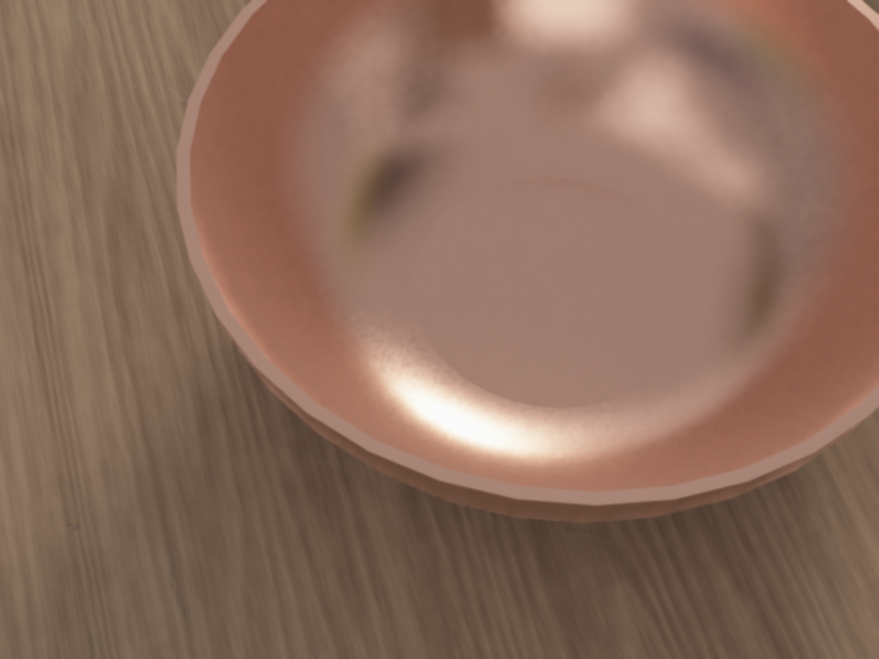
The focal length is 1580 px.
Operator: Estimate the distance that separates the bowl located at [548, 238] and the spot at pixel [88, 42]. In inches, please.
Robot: They're about 5.8 in apart.
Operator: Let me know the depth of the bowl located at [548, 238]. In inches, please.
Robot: That's 16.3 in.
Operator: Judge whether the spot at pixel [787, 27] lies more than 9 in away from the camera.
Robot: Yes
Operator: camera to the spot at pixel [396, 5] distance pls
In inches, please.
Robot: Approximately 16.4 in.
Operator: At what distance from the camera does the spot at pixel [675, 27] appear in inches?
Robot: Looks like 16.6 in.
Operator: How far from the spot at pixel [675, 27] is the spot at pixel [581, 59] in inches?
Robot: approx 1.0 in
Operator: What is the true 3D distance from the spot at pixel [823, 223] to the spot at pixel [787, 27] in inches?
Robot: It comes to 2.1 in.
